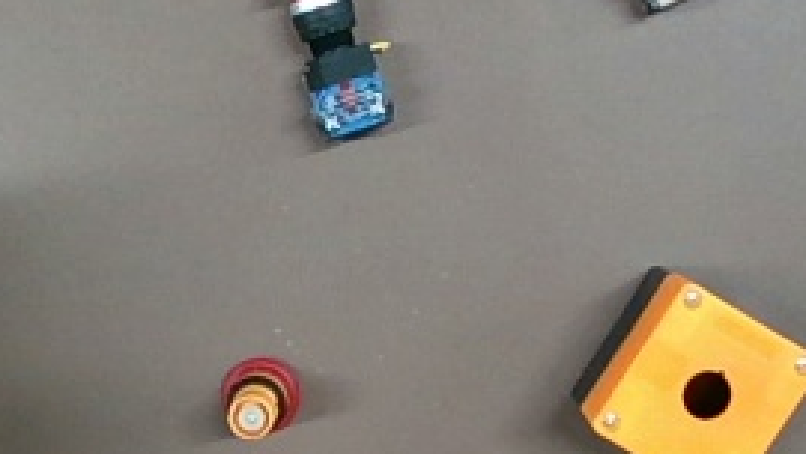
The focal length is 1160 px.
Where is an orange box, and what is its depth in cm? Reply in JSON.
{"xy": [694, 386], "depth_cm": 50.9}
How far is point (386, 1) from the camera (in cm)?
54.3
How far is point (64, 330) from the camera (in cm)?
57.6
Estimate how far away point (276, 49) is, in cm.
55.0
